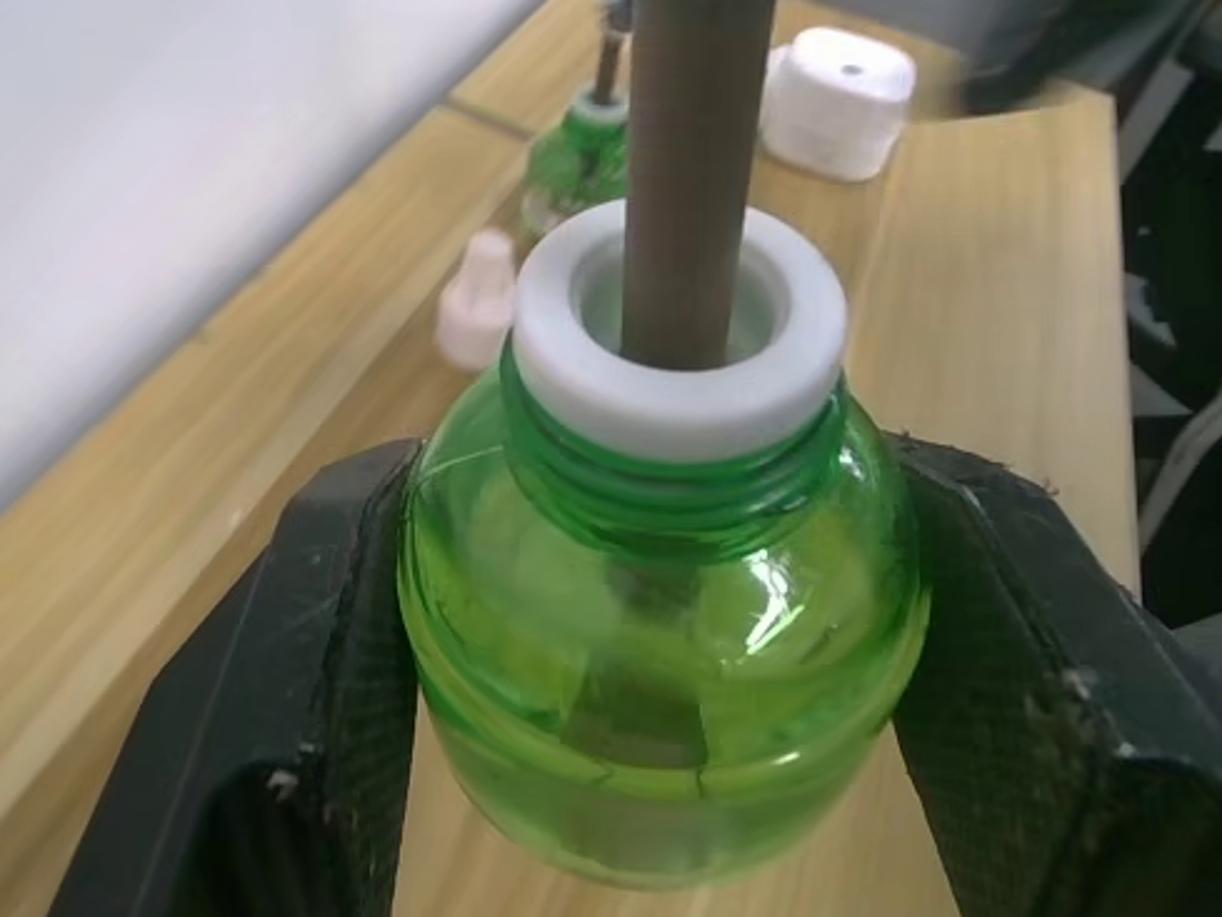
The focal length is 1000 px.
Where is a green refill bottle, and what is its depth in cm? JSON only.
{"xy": [660, 648], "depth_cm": 6.8}
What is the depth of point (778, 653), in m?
0.069
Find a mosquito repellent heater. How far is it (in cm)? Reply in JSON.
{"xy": [835, 96], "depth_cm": 39.5}
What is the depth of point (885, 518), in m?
0.076
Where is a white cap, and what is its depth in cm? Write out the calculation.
Position in the image: (478, 298)
Endpoints: (451, 362), (509, 235)
Size in pixels = √((509 − 451)² + (362 − 235)²) = 140 px
Physical size ≈ 4.3 cm
Distance = focal length × physical size ÷ size in pixels = 1000 × 4.3 ÷ 140 = 30.7 cm
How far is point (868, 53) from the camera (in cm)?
40.9
